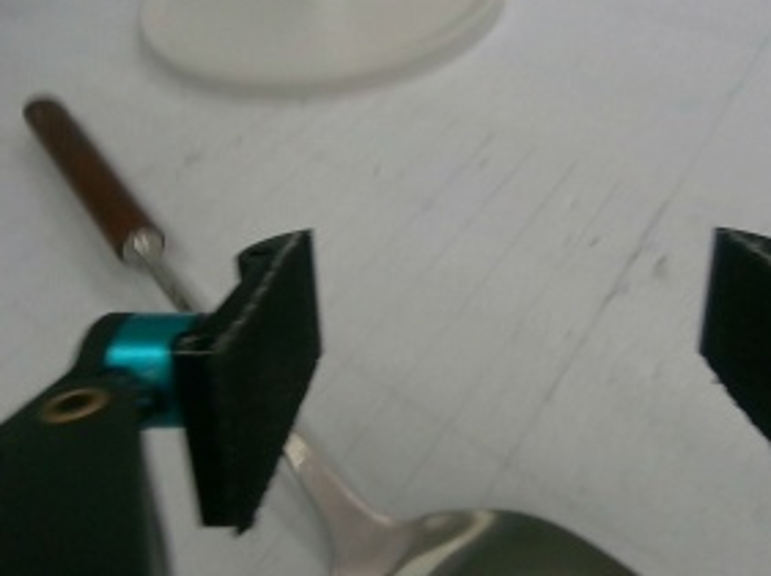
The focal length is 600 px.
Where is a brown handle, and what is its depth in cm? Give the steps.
Position in the image: (116, 212)
Opposite edges: (72, 188), (108, 164)
Span in pixels = sqrt((108 - 72)^2 + (188 - 164)^2) = 43 px
Real span: about 1.7 cm
Distance = focal length * real span / span in pixels = 600 * 1.7 / 43 = 23.7 cm
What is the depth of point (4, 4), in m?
0.374
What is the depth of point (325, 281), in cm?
21.2
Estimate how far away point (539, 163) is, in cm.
24.7
